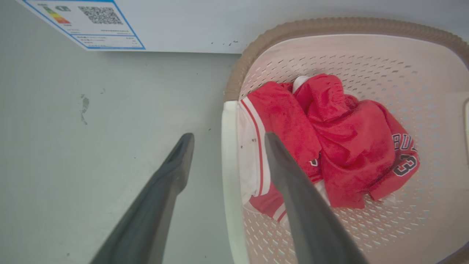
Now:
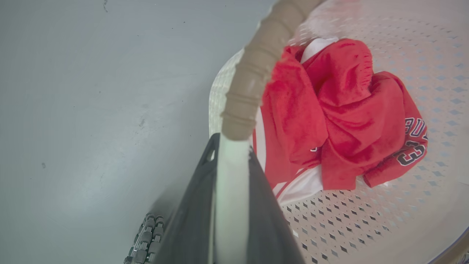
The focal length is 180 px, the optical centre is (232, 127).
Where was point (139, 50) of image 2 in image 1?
[132, 174]
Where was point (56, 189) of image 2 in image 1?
out of view
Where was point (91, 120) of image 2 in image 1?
out of view
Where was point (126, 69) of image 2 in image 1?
[110, 208]
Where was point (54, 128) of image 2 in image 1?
out of view
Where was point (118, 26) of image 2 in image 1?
[100, 137]
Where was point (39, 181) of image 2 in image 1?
out of view
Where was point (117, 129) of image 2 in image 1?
out of view
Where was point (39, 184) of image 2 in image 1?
out of view
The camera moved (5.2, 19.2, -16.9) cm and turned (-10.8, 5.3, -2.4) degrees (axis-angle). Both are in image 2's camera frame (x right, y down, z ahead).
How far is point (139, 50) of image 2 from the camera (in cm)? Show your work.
Match in image 1: (132, 174)
Lens distortion: small
With the camera's turn undone = (132, 174) rotated by (10.8, -5.3, 2.4) degrees = (111, 136)
Disparity in y = 136 - 50 = 86 px
Pixels from centre = 136 - 127 = 9 px
Depth = (focal length · move down - pixels from centre · move ahead) / disparity = (180 · 19.2 - 9 · (-16.9)) / 86 = (3456 - (-152.1)) / 86 = 3608.1 / 86 = 42.0 cm
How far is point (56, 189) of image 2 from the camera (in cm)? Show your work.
Match in image 1: out of view, so can't triangulate
Depth by eye ≈ 40.6 cm
